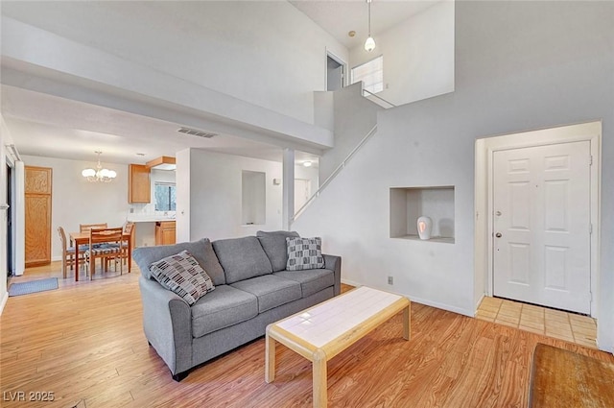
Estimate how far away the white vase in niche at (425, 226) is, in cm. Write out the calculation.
Edge pixels: (424, 215), (424, 240)
Actual size ≈ 32.8 cm
Size in pixels = 240 − 215 = 25 px
Focal length ≈ 260 px
Distance = focal length × actual size ÷ size in pixels = 260 × 32.8 ÷ 25 = 341.1 cm
